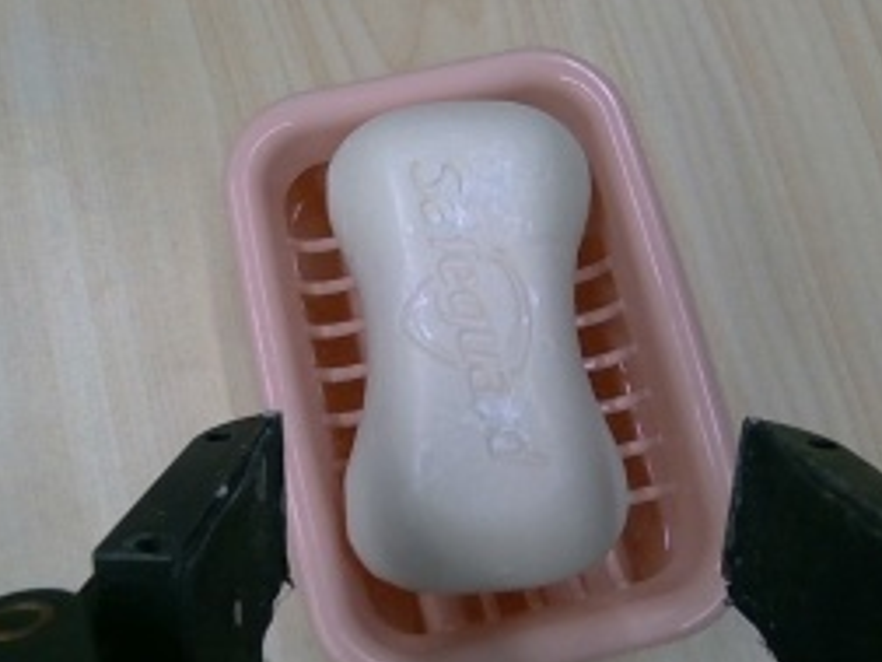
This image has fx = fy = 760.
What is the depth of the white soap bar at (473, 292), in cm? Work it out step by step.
Physical size: about 9.0 cm
Opposite edges: (463, 101), (491, 591)
Size in the image = sqrt((491 - 463)^2 + (591 - 101)^2) = 491 px
Distance = focal length * physical size / size in the image = 760 * 9.0 / 491 = 13.9 cm
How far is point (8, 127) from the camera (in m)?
0.188
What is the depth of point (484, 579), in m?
0.132
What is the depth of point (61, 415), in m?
0.176
